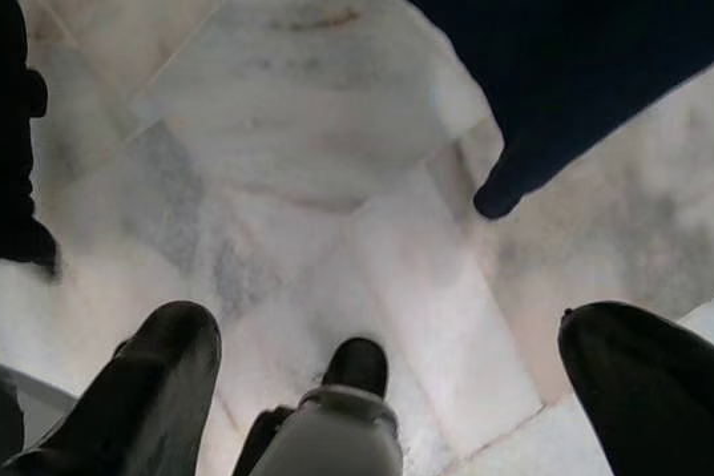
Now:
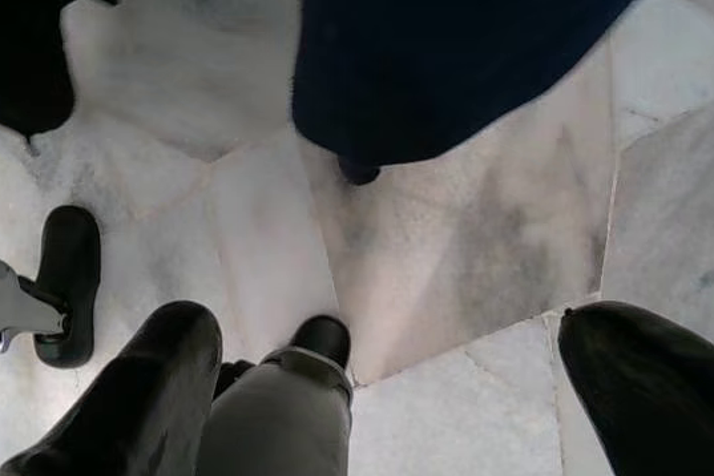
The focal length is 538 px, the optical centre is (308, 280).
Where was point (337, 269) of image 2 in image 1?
[496, 292]
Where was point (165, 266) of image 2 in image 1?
[322, 325]
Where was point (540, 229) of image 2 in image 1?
[694, 211]
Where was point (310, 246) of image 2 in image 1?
[465, 275]
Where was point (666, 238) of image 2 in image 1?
out of view
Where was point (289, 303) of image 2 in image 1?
[455, 337]
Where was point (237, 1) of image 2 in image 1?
[344, 60]
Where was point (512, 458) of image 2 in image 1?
out of view
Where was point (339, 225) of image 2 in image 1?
[490, 248]
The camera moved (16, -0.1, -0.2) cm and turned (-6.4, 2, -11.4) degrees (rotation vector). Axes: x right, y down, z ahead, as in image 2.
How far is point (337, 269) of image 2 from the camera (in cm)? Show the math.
Same point in image 1: (496, 292)
Lens distortion: small
Without the rotation = (496, 292) rotated by (6.4, -2, 11.4) degrees = (475, 267)
Shift in x = 475 - 337 = 138 px
Pixels from centre = 475 - 308 = 167 px
Depth = (focal length × move right - pixels from centre × move ahead) / shift = (538 × 16 - 167 × (-0.2)) / 138 = (8608 - (-33.4)) / 138 = 8641.4 / 138 = 62.6 cm
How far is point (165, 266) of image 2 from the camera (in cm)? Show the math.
Same point in image 1: (322, 325)
Lens distortion: small
Without the rotation = (322, 325) rotated by (6.4, -2, 11.4) degrees = (300, 265)
Shift in x = 300 - 165 = 135 px
Pixels from centre = 300 - 308 = -8 px
Depth = (focal length × move right - pixels from centre × move ahead) / shift = (538 × 16 - (-8) × (-0.2)) / 135 = (8608 - 1.6) / 135 = 8606.4 / 135 = 63.8 cm
